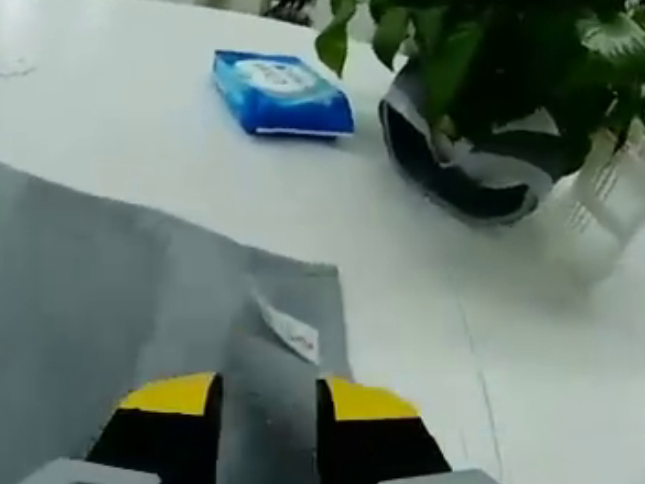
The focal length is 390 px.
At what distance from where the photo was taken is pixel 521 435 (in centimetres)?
17.1

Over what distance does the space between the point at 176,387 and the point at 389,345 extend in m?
0.13

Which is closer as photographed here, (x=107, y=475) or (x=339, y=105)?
(x=107, y=475)

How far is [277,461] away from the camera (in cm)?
13.3

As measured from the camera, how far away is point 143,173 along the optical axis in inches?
9.65

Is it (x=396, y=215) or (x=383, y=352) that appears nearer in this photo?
(x=383, y=352)

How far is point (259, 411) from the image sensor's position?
5.77 inches

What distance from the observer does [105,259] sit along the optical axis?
0.18 meters

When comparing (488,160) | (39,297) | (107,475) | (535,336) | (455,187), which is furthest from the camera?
(455,187)

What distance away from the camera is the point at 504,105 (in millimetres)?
240

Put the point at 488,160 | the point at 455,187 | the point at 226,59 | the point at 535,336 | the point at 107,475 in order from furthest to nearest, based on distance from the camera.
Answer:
the point at 226,59
the point at 455,187
the point at 488,160
the point at 535,336
the point at 107,475

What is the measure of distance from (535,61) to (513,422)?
213 millimetres

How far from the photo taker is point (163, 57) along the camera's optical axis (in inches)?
16.97

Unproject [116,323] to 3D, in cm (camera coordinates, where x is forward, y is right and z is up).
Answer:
(15.3, -9.0, -3.9)

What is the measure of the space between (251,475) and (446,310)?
0.15 meters

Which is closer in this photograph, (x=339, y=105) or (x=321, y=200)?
(x=321, y=200)

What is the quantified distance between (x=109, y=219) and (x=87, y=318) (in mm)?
70

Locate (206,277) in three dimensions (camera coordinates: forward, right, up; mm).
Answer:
(190, -58, -19)

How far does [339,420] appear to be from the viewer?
0.09m

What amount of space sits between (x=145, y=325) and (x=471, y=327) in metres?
0.18

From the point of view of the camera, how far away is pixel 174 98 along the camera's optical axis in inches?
13.65

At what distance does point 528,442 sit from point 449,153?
0.21m

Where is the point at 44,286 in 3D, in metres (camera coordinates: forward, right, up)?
(0.151, -0.131, -0.026)
